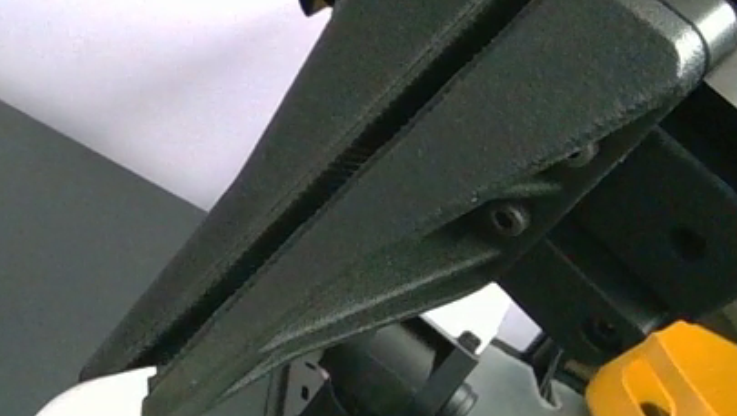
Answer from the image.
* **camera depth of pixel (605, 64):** 10.4 cm
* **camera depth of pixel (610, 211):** 14.1 cm
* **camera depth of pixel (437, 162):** 10.6 cm
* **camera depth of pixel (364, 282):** 12.9 cm
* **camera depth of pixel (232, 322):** 11.0 cm
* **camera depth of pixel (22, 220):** 57.4 cm
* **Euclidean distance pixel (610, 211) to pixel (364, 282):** 4.4 cm
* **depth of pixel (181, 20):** 70.9 cm
